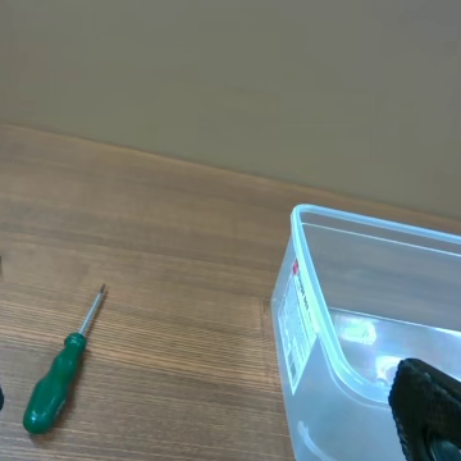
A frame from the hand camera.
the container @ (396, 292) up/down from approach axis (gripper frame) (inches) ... down 5.7
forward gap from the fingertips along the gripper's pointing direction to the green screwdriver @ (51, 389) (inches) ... 4.4
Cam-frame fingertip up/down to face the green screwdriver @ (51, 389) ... down
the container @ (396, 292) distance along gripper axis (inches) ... 9.6
